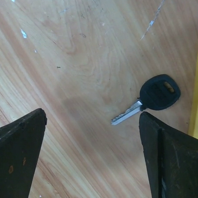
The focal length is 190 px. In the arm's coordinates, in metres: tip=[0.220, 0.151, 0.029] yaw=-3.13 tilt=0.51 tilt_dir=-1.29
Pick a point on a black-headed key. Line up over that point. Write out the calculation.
Black-headed key: pixel (158, 94)
Where the gripper would land: (95, 104)
Offset right in the picture ≈ 0.051 m
Offset up in the picture ≈ 0.014 m
Picture right, in the arm's axes = (cos(yaw), sin(yaw)) = (cos(-3.13), sin(-3.13)) = (-1.000, -0.012)
Picture up, in the arm's axes = (-sin(yaw), cos(yaw)) = (0.012, -1.000)
Move = offset right × picture right + offset up × picture up = 0.051 × (-1.000, -0.012) + 0.014 × (0.012, -1.000) = (-0.051, -0.015) m
Target = tip + move = (0.220, 0.151) + (-0.051, -0.015) = (0.169, 0.136) m
Distance to move = √((-0.051)² + (-0.015)²) = 0.053 m
Already lined up (within 0.02 m)? 0.053 ≥ 0.02, so no
